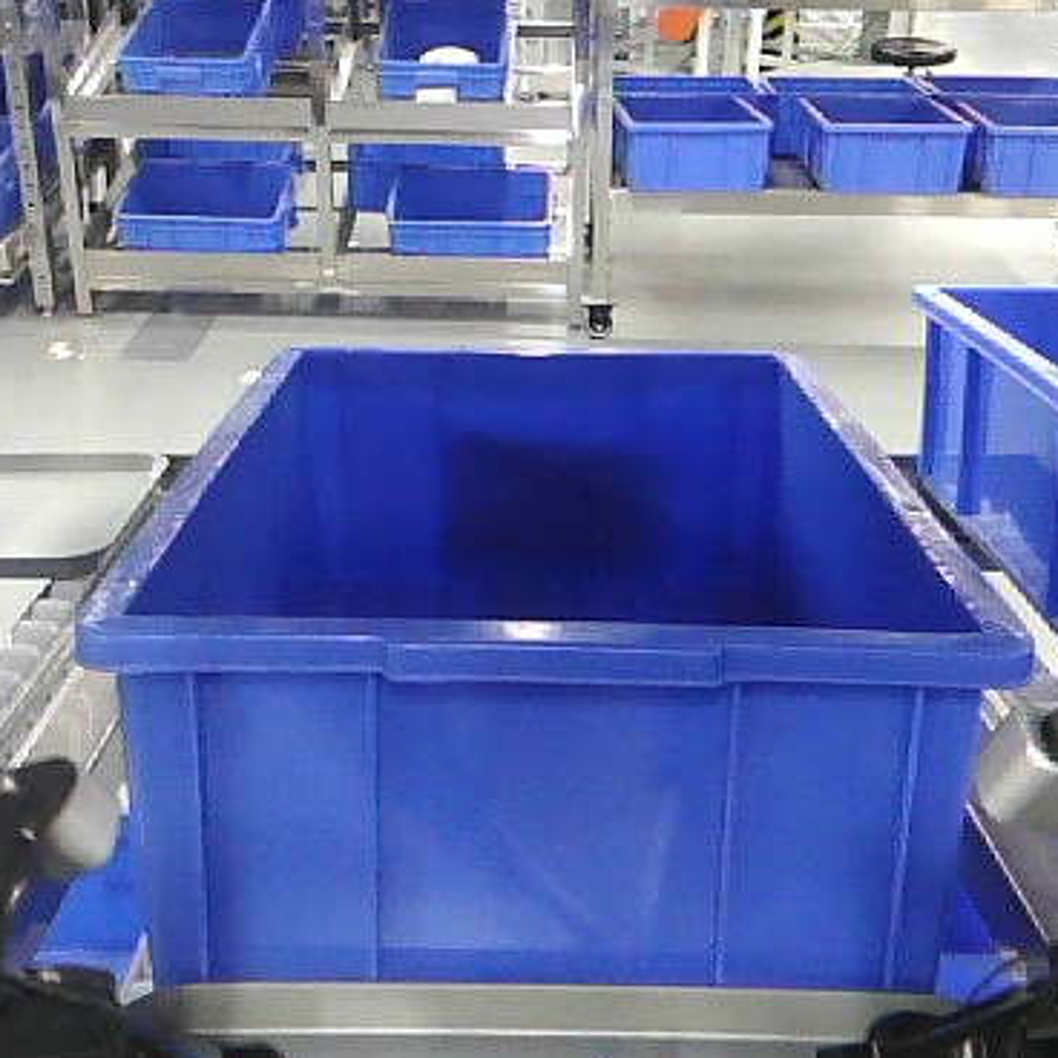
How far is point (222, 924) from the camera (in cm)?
56.5
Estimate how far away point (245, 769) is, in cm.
54.5
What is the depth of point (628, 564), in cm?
98.8
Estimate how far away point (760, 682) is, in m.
0.53
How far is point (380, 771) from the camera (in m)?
0.54
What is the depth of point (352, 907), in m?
0.56
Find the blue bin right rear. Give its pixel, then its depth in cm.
(1050, 438), 94.0 cm
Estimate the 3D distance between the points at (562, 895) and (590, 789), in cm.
4.9
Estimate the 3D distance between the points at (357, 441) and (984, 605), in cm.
51.4
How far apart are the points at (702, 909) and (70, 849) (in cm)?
28.8
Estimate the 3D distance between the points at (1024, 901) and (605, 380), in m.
0.45
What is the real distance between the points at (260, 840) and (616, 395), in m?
0.48
